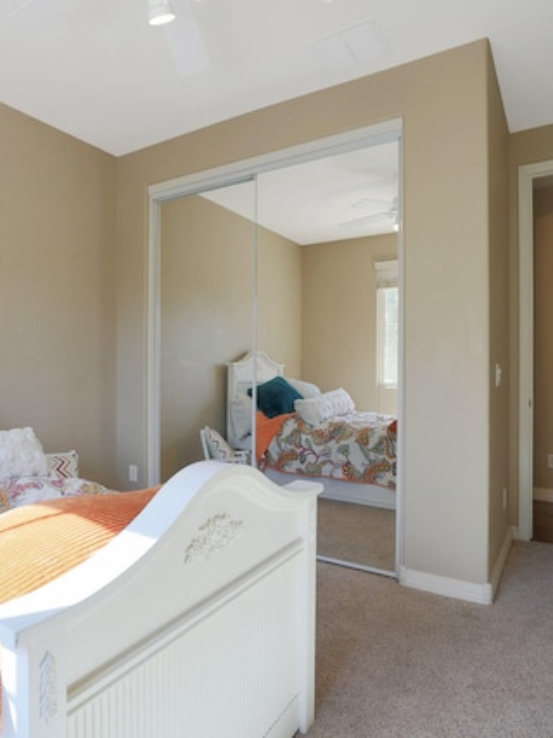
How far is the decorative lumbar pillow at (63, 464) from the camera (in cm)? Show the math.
Opposite edges: (46, 459), (78, 459)
Real span ≈ 18.2 cm
Span in the image = 78 - 46 = 32 px
Focal length ≈ 520 px
Depth = focal length × real span / span in the image = 520 × 18.2 / 32 = 295.8 cm
